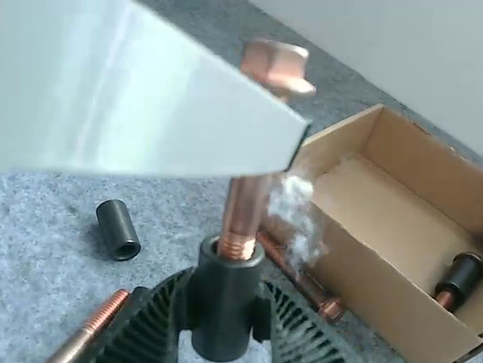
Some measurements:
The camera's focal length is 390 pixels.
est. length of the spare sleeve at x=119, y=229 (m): 0.038
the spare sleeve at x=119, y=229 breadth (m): 0.018
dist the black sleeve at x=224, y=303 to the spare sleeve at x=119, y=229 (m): 0.135
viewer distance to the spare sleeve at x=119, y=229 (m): 0.221
